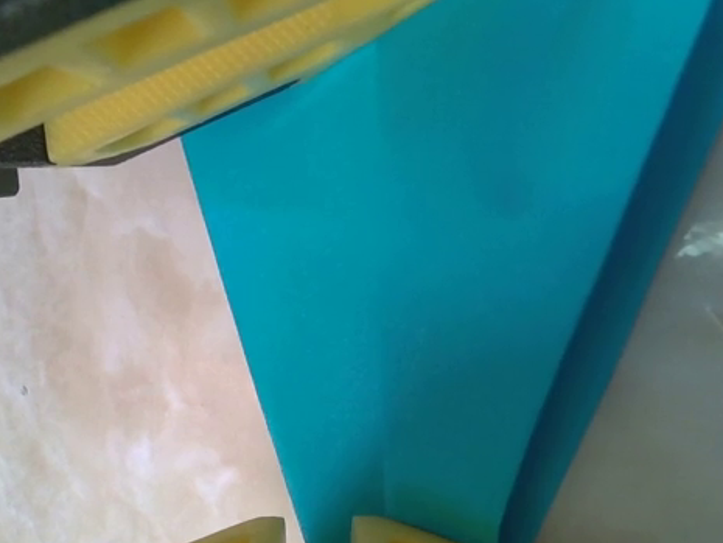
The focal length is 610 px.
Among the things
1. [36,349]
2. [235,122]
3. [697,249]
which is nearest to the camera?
[697,249]

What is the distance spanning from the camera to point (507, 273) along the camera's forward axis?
78 mm

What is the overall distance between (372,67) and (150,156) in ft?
0.200

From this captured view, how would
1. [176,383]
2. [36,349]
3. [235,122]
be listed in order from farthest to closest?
[36,349], [176,383], [235,122]

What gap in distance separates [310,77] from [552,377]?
55mm

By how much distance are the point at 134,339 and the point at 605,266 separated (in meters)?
0.104

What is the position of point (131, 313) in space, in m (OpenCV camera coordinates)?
(-0.052, 0.009, 0.135)

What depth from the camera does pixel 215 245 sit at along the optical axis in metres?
0.113

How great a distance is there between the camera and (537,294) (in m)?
0.075

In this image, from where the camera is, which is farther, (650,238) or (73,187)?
(73,187)

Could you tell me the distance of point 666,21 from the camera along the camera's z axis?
6.5 centimetres

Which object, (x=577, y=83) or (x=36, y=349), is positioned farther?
(x=36, y=349)

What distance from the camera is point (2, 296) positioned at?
7.31 inches

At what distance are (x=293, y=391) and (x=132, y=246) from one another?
56mm

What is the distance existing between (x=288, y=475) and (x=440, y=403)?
3.5 cm

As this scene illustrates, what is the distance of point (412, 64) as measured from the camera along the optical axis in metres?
0.083

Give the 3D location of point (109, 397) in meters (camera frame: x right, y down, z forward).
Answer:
(-0.062, 0.031, 0.145)

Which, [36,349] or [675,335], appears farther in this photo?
[36,349]

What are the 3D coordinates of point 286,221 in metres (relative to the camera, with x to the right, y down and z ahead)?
(-0.012, -0.008, 0.101)

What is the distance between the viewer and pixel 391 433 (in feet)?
0.296

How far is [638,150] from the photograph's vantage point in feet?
0.221

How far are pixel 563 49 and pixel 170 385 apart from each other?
0.097m

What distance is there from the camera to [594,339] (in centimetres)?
7.1
